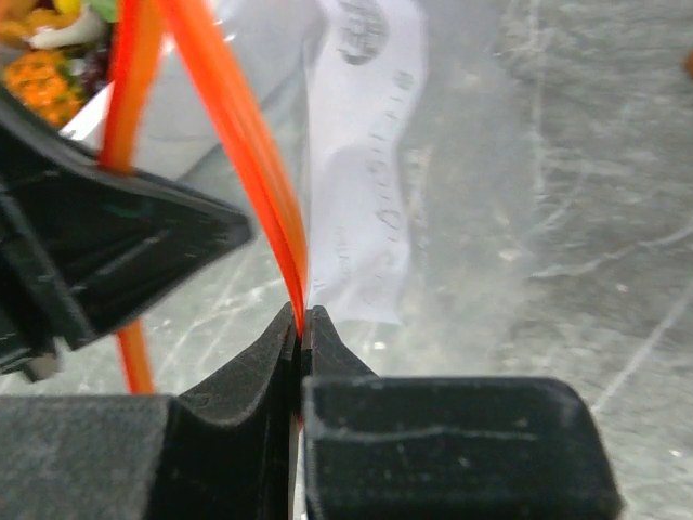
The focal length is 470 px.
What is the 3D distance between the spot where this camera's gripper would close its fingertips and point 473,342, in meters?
0.24

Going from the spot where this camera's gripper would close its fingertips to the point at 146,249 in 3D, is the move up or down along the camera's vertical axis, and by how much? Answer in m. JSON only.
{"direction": "up", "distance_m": 0.022}

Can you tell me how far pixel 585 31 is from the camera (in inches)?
15.53

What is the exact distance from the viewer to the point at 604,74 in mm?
380

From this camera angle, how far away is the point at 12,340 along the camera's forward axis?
0.14m

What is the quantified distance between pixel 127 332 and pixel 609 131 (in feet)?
1.20

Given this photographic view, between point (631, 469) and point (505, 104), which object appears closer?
point (631, 469)

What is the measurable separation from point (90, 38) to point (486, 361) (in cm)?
47.5

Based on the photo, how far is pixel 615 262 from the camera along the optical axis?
0.34 m

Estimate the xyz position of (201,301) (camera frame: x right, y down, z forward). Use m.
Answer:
(-0.135, 0.039, 0.430)

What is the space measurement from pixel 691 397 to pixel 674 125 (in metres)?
0.19

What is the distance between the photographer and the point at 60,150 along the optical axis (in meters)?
0.15

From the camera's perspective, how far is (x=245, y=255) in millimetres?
430

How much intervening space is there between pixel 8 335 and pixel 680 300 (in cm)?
37.9

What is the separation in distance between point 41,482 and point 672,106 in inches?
17.39

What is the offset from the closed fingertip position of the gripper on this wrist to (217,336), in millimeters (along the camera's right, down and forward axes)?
(-103, 51, 268)

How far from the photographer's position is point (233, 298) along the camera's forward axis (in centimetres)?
42.1

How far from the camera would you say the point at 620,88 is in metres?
0.38

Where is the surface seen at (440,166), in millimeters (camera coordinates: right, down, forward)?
(78, -79, 400)

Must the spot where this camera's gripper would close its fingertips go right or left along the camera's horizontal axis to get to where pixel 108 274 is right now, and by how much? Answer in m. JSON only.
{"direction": "left", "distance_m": 0.073}

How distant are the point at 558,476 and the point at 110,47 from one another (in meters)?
0.50

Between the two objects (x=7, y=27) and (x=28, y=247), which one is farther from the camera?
(x=7, y=27)

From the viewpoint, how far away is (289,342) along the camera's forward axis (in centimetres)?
11.1

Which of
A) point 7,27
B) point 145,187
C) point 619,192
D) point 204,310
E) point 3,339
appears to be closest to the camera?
point 3,339

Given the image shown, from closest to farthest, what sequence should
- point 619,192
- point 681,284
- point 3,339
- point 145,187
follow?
point 3,339
point 145,187
point 681,284
point 619,192

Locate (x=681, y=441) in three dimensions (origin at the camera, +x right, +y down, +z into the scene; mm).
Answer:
(211, 115, 306)

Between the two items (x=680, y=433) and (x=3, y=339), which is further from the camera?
(x=680, y=433)
